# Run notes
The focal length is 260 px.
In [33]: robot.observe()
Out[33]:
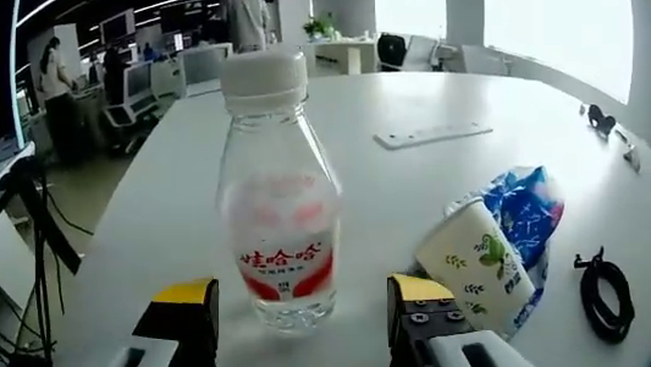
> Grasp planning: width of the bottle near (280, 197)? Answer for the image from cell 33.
I'd estimate 0.051 meters.
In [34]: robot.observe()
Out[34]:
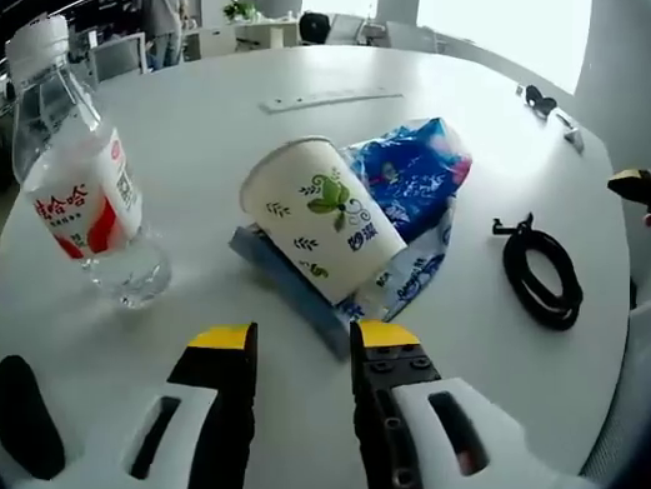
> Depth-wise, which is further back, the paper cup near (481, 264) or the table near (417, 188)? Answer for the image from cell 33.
My answer is the table.
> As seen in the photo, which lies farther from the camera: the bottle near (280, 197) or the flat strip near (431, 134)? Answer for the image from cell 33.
The flat strip is the farther one.
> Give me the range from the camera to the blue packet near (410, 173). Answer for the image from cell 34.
0.211 meters.
